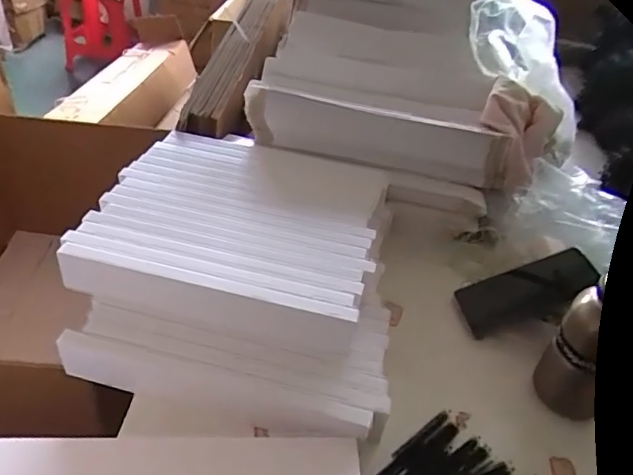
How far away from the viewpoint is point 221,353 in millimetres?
517

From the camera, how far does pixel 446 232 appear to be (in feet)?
2.444

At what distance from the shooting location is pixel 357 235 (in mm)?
589

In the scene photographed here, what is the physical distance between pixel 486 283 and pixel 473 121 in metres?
0.235

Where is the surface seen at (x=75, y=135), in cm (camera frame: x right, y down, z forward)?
(-48.7, -20.6, 108.3)

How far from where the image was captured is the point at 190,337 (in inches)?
20.67

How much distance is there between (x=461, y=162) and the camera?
720 millimetres

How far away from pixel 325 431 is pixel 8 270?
934mm

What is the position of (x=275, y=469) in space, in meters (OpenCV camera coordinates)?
(-0.036, 0.203, 0.468)

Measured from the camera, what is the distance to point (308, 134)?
0.733m

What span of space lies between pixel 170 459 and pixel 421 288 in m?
0.360

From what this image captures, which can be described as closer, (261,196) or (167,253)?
(167,253)

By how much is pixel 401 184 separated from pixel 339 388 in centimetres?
30.2

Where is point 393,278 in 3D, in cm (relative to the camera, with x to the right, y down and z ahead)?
(10.0, 5.3, 69.5)

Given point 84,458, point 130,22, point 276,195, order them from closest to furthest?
point 84,458 < point 276,195 < point 130,22

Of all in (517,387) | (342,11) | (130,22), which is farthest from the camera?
(130,22)

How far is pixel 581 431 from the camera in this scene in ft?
1.806

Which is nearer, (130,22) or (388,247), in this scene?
(388,247)

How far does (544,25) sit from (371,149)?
28.2 centimetres

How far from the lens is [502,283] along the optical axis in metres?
0.655

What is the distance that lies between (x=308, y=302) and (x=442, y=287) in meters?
0.230

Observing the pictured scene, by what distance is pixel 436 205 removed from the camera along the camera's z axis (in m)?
0.717

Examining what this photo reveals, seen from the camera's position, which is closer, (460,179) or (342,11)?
(460,179)
